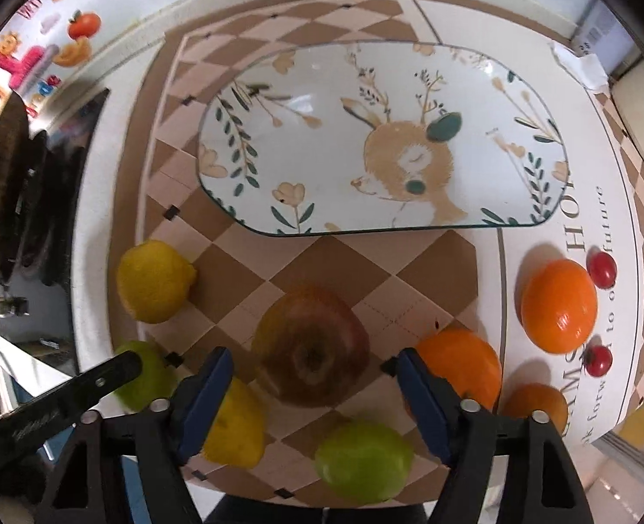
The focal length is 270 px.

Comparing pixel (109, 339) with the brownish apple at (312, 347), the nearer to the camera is the brownish apple at (312, 347).
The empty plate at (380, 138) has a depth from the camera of 16.9 centimeters.
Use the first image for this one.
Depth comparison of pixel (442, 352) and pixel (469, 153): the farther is pixel (469, 153).
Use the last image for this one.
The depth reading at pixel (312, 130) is 17.5 centimeters.
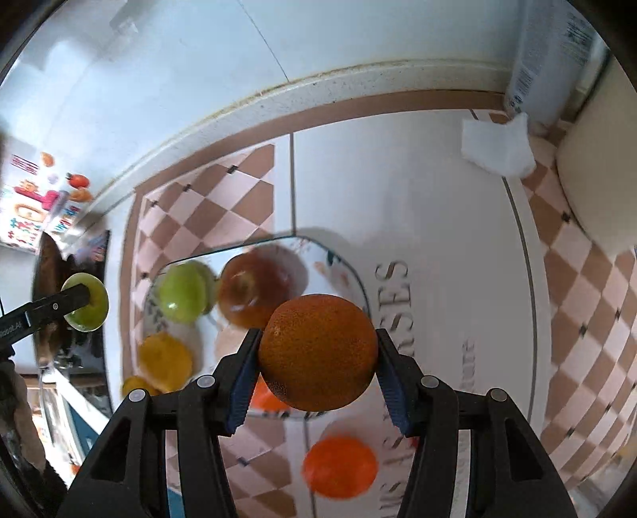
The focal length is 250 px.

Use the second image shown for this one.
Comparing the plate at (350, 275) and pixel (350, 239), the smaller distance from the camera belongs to the plate at (350, 275).
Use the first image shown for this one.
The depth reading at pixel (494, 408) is 14.7 centimeters.
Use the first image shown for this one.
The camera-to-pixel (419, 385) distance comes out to 7.8 centimeters.
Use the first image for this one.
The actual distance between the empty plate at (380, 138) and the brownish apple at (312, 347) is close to 14.2 centimeters.
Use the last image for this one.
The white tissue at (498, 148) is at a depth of 17.8 centimeters.
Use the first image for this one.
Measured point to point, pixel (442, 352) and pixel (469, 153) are 13.7 centimeters apart.
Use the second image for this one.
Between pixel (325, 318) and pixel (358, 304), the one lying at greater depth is pixel (358, 304).
